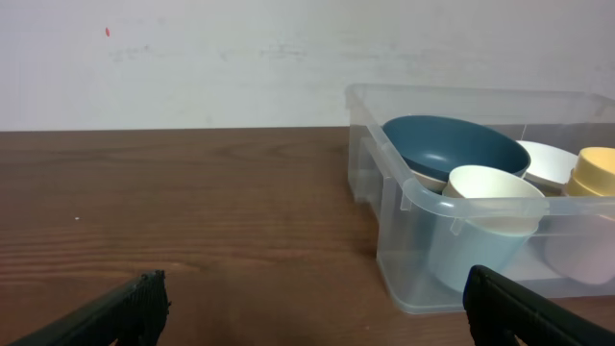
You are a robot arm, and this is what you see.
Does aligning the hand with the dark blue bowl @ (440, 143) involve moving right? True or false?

true

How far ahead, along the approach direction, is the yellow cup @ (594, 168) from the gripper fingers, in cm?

The gripper's remaining advance to be level with the yellow cup @ (594, 168) is 17.3 centimeters.

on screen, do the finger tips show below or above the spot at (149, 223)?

In the picture, the finger tips are below the spot at (149, 223).

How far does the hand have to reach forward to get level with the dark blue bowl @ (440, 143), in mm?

The fingertips would come level with the dark blue bowl @ (440, 143) after a forward move of 343 millimeters.

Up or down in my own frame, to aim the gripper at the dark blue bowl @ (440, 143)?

In the end effector's frame, the vertical direction toward the dark blue bowl @ (440, 143) is down.

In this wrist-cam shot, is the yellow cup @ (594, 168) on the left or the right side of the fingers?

The yellow cup @ (594, 168) is positioned to the gripper's right.

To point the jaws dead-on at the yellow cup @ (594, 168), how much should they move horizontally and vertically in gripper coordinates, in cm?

The in-plane displacement from the gripper axis to the yellow cup @ (594, 168) amounts to 24.8 centimeters to the right and 4.2 centimeters down.

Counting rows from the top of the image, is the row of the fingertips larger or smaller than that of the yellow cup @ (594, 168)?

The row number is larger for the fingertips.

